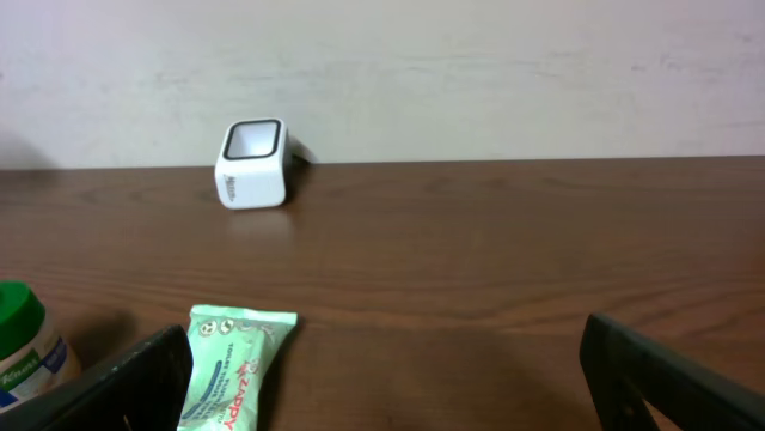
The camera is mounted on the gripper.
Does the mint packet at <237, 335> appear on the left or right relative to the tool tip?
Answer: left
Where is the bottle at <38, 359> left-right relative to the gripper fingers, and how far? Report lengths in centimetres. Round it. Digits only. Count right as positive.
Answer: -23
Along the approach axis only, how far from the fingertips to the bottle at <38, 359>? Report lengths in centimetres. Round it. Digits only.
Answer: 12
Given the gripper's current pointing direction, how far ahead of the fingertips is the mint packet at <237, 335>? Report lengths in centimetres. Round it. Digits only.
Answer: 15
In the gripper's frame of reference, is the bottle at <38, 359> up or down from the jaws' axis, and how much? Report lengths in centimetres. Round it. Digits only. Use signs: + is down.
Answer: 12
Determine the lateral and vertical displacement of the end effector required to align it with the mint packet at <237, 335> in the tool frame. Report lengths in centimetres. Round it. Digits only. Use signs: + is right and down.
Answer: [-10, 13]
